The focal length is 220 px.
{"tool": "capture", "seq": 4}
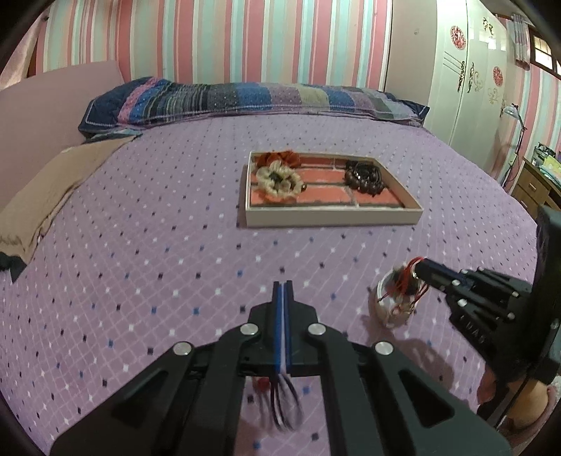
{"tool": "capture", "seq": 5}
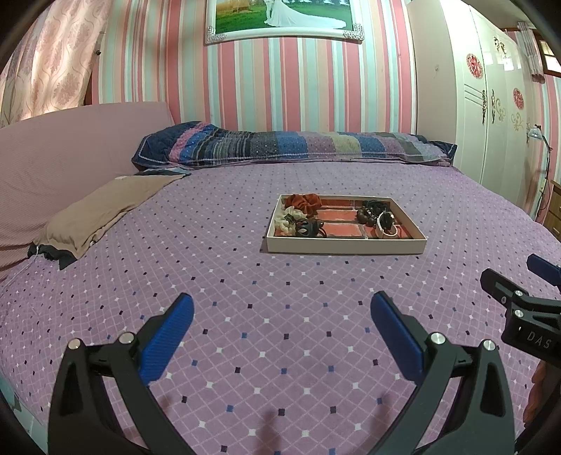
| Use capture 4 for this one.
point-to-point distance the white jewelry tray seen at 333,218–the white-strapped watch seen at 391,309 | 16.8 centimeters. |
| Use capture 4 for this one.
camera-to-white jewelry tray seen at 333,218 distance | 33.7 centimeters. |
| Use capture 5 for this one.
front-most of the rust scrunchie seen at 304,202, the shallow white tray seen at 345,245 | The shallow white tray. |
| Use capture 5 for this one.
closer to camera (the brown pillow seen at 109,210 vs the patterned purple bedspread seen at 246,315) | The patterned purple bedspread. |
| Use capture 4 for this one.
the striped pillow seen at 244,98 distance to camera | 92.7 centimeters. |
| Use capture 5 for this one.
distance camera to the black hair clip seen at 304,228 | 43.1 centimeters. |
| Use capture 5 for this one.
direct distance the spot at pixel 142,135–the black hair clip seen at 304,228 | 141.3 centimeters. |
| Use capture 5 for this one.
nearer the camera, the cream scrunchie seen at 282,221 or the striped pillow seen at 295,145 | The cream scrunchie. |
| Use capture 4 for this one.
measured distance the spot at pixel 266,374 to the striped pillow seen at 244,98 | 113.1 centimeters. |
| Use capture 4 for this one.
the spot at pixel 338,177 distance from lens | 47.7 centimeters. |
